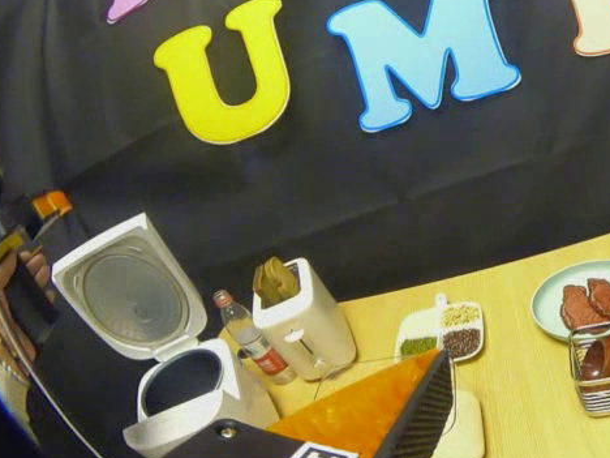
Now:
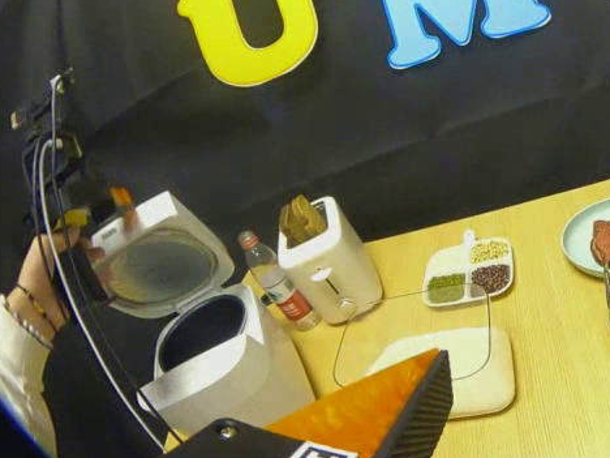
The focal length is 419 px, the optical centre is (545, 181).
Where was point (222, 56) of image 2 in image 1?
[197, 112]
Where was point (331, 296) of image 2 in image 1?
[305, 356]
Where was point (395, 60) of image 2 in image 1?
[366, 123]
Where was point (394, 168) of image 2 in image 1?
[367, 229]
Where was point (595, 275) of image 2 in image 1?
[563, 341]
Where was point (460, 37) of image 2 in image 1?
[431, 100]
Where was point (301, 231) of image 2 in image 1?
[275, 293]
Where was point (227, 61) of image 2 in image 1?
[202, 118]
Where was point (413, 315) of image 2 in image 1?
hidden
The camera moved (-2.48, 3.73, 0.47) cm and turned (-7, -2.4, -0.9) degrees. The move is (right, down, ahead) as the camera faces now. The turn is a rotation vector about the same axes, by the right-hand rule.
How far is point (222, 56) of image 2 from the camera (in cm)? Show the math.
Same point in image 1: (197, 112)
Lens distortion: too large to triangulate
Depth ~ 63.0 cm
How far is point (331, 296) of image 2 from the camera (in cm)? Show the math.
Same point in image 1: (305, 356)
Lens distortion: too large to triangulate
Depth ~ 57.7 cm
